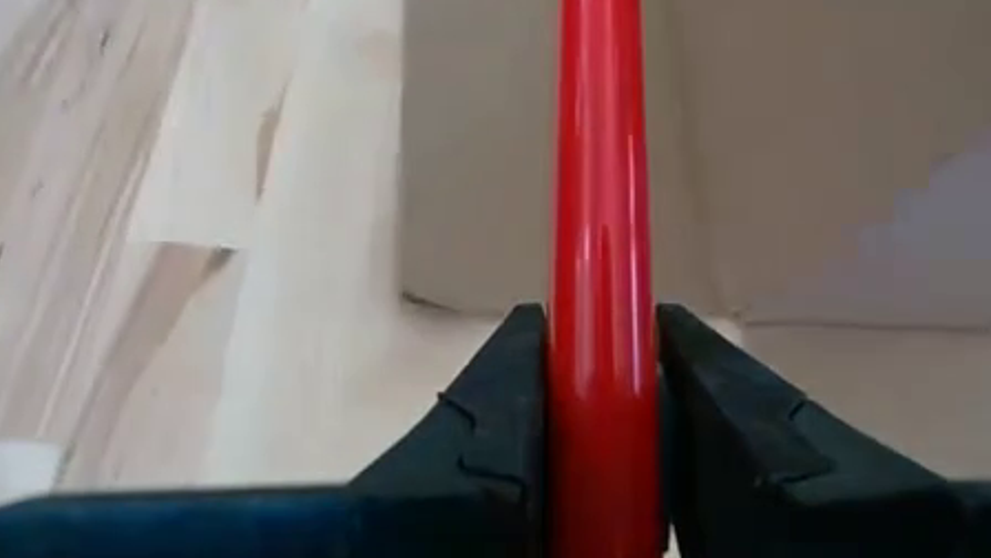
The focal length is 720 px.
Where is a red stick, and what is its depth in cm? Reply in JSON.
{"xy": [607, 545], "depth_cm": 7.2}
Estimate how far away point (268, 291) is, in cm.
25.4
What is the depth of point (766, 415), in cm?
7.3
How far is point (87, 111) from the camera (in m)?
0.270
